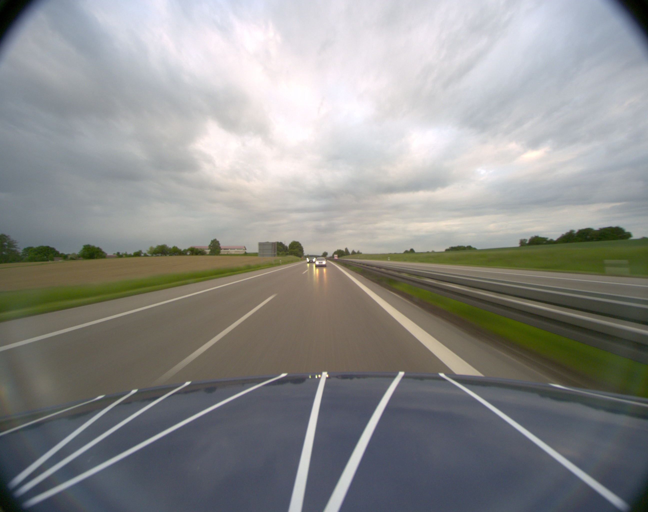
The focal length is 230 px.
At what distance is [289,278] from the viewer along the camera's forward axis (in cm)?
1753

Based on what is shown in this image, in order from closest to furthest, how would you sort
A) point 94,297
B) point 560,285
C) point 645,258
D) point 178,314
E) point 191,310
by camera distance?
point 178,314, point 191,310, point 94,297, point 560,285, point 645,258

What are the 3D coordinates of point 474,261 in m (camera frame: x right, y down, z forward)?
(21.12, 0.37, 32.22)

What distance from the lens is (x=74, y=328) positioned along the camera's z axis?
597cm

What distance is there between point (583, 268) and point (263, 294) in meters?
25.0

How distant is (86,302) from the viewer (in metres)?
9.63

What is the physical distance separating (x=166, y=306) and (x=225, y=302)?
202 cm

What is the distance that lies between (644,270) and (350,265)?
23.8m

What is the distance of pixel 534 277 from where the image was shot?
1618cm

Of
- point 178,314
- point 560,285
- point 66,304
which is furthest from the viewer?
point 560,285

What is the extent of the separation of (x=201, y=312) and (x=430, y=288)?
10.0 m

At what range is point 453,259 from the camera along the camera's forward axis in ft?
128

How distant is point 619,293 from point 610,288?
4.98 ft

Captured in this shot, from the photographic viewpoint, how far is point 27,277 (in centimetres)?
7194

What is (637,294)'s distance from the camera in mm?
9421

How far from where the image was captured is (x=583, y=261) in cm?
2055

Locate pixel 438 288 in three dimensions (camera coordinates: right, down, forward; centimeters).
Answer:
(580, 154, 1164)

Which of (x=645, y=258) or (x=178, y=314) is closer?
(x=178, y=314)

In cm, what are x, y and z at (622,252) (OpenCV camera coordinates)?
(2686, -57, 2059)

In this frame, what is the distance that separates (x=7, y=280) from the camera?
210 ft

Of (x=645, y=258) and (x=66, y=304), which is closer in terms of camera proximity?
(x=66, y=304)

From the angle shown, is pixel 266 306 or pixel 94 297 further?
pixel 94 297

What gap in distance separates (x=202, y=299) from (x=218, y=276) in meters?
11.4
